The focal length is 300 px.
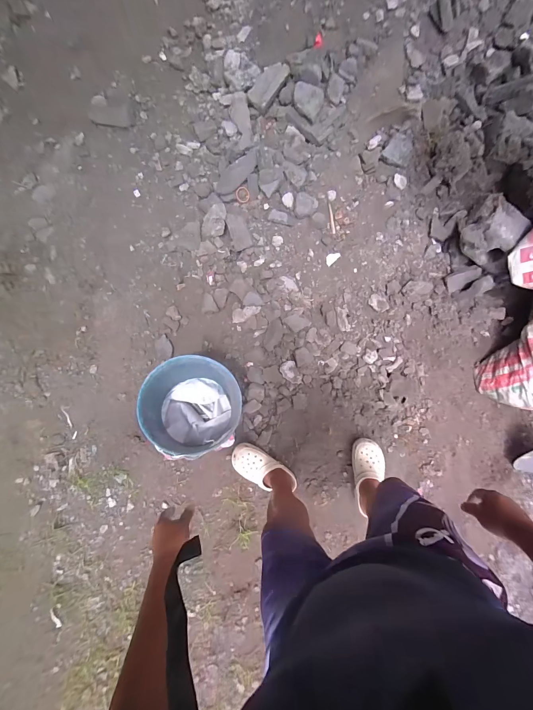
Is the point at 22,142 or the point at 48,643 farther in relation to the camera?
the point at 22,142

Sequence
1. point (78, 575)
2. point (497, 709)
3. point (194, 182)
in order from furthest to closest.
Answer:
point (194, 182), point (78, 575), point (497, 709)

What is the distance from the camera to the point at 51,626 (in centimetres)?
113.9

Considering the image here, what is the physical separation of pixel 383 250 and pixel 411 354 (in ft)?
1.668

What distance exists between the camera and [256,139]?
4.446ft

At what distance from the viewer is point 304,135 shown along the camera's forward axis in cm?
133.9

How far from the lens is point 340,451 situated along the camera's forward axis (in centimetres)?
130.3

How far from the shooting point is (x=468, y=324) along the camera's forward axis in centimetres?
141.5

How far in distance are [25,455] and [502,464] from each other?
2135 mm

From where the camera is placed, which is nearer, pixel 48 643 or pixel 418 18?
pixel 48 643

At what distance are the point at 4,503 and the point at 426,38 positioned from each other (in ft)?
8.941

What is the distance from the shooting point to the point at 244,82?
1349 millimetres

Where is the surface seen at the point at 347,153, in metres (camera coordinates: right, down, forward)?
(0.375, -0.933, 1.368)

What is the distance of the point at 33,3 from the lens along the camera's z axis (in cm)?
158.4

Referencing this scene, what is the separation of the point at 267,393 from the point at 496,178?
1.513 metres

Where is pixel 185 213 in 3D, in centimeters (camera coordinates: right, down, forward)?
(-35.7, -62.8, 130.8)

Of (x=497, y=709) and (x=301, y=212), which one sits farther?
(x=301, y=212)

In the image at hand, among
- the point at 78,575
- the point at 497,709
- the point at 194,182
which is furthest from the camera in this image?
the point at 194,182

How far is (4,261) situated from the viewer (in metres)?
1.263

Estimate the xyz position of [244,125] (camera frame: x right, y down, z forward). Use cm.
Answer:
(-10.3, -105.7, 135.8)

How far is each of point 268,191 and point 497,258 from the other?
1038 millimetres

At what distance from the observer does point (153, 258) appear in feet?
4.102

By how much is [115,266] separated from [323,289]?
35.45 inches
